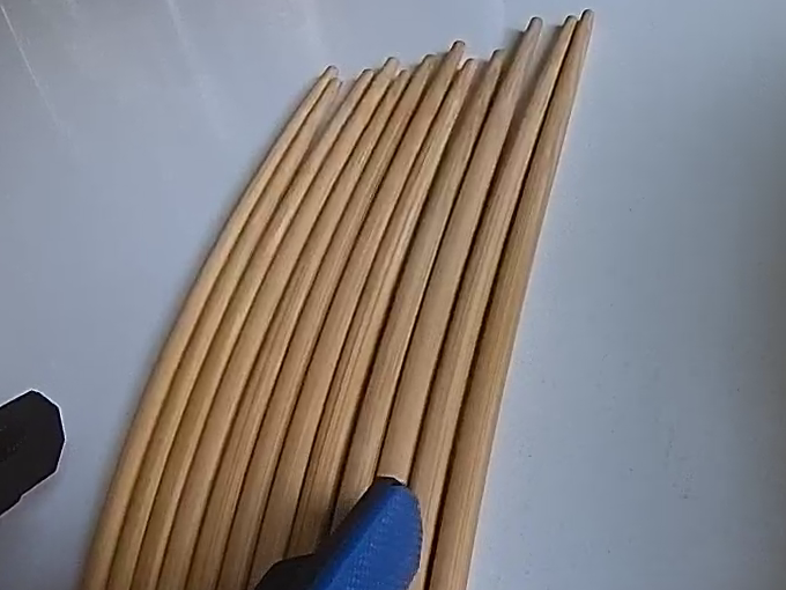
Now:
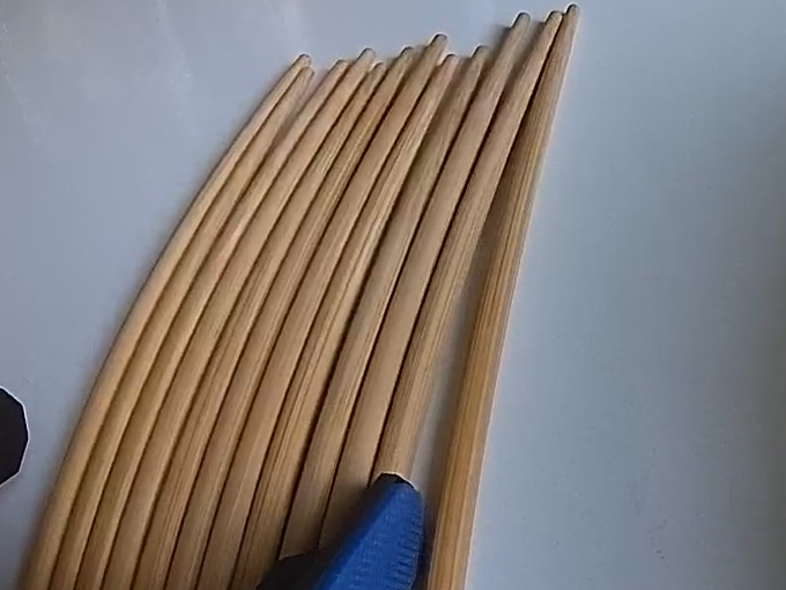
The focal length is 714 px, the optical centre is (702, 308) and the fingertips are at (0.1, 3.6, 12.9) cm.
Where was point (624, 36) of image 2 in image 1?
[639, 37]
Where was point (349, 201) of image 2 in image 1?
[382, 202]
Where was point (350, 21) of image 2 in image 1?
[370, 32]
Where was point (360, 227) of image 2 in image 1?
[392, 226]
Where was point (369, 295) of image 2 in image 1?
[402, 293]
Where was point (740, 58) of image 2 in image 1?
[746, 50]
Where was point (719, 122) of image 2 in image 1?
[728, 111]
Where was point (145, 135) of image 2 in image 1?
[181, 151]
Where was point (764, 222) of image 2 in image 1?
[773, 204]
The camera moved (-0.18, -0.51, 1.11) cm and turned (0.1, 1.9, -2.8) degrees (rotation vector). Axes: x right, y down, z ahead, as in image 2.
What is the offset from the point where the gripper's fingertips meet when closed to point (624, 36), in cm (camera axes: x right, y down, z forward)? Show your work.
Same point in image 1: (639, 37)
Lens distortion: too large to triangulate
Depth by eye ≈ 20.7 cm
Right of the camera ≈ -2.4 cm
Down from the camera ≈ -8.3 cm
Offset = (right, down, depth) - fingertips = (-2.4, -8.3, 20.7) - (0.1, 3.6, 12.9) = (-2.5, -11.9, 7.8) cm
Between the fingers? no
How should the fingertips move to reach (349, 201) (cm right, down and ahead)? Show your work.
Same point in image 1: (382, 202)
Lens distortion: large, but it mostly cancels out here
Without the rotation = (382, 202) rotated by (-0.1, -1.9, 2.8) degrees = (359, 185)
Disparity in y = 185 - 201 = -16 px
Pixels from centre = 185 - 308 = -123 px
Depth = (focal length × move down - pixels from centre × move ahead) / disparity = (714 × (-0.51) - (-123) × 1.11) / (-16) = (-364.14 - (-136.53)) / (-16) = -227.61 / (-16) = 14.2 cm
Right of the camera ≈ -7.8 cm
Down from the camera ≈ -2.3 cm
Offset = (right, down, depth) - fingertips = (-7.8, -2.3, 14.2) - (0.1, 3.6, 12.9) = (-7.9, -5.9, 1.3) cm
Between the fingers? no
